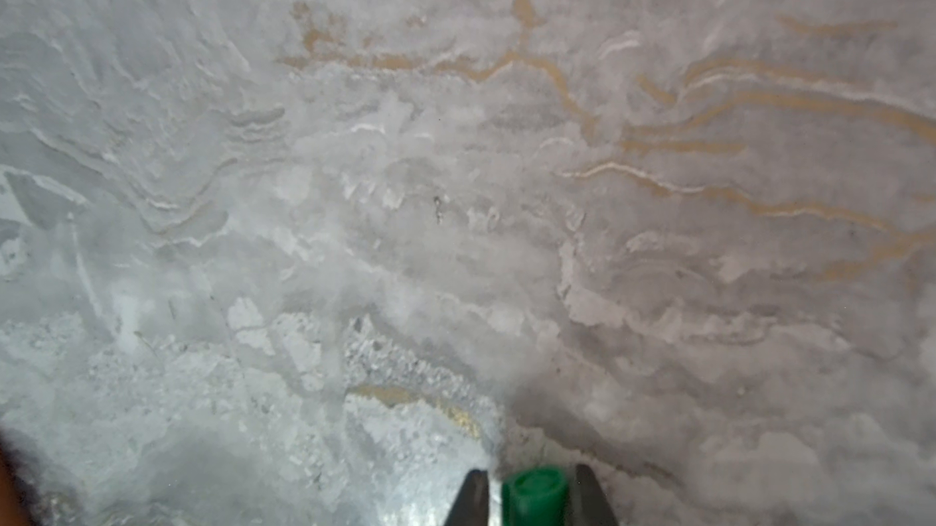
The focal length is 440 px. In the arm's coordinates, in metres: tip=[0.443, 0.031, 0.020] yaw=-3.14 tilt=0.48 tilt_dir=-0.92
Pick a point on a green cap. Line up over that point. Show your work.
Green cap: pixel (534, 493)
Spot straight below the gripper: (522, 492)
Error right in the image: about 0.006 m
Error up in the image: about 0.008 m
Image right, in the arm's axes = (cos(yaw), sin(yaw)) = (cos(-3.14), sin(-3.14)) = (-1.000, -0.002)
Image up, in the arm's axes = (-sin(yaw), cos(yaw)) = (0.002, -1.000)
Move = error right * image right + error up * image up = 0.006 * (-1.000, -0.002) + 0.008 * (0.002, -1.000) = (-0.006, -0.008) m
Target = tip + move = (0.443, 0.031) + (-0.006, -0.008) = (0.437, 0.023) m
Length of the move = sqrt((-0.006)^2 + (-0.008)^2) = 0.010 m
Lined up already (within 0.02 m)? 0.010 < 0.02, so yes
